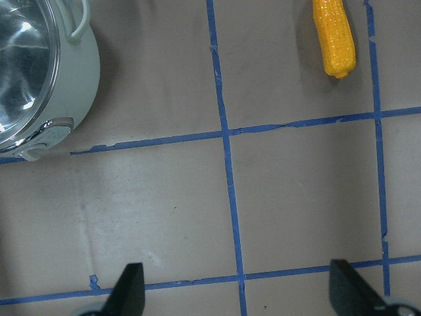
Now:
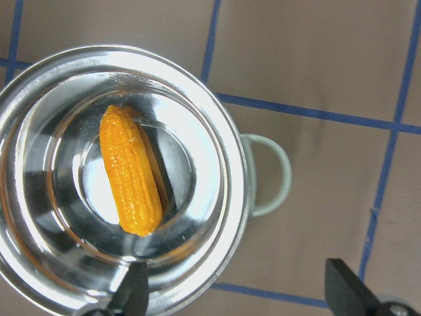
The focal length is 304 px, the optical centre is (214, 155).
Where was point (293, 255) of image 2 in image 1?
[161, 104]
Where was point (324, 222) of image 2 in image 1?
[177, 69]
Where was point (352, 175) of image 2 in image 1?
[186, 24]
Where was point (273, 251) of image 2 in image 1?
[145, 105]
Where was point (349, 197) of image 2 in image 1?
[189, 43]
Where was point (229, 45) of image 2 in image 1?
out of view
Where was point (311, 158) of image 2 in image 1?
[150, 21]
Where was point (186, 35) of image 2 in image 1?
out of view
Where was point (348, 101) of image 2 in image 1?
out of view
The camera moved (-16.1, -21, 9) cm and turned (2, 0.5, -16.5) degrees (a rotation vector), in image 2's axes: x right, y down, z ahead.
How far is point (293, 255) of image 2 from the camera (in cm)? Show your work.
Match in image 1: (161, 104)
Lens distortion: small
Corrected for the turn = (161, 104) rotated by (-2, -0.5, 16.5) degrees = (174, 101)
Parallax in y = 101 - 255 = -154 px
Pixels from centre = 101 - 155 = -54 px
Depth = (focal length * move down - pixels from centre * move ahead) / parallax = (304 * (-21) - (-54) * 9) / (-154) = (-6384 - (-486)) / (-154) = -5898 / (-154) = 38.3 cm
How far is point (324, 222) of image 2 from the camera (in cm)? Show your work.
Match in image 1: (177, 69)
Lens distortion: small
Corrected for the turn = (177, 69) rotated by (-2, -0.5, 16.5) degrees = (199, 73)
Parallax in y = 73 - 222 = -149 px
Pixels from centre = 73 - 155 = -82 px
Depth = (focal length * move down - pixels from centre * move ahead) / parallax = (304 * (-21) - (-82) * 9) / (-149) = (-6384 - (-738)) / (-149) = -5646 / (-149) = 37.9 cm
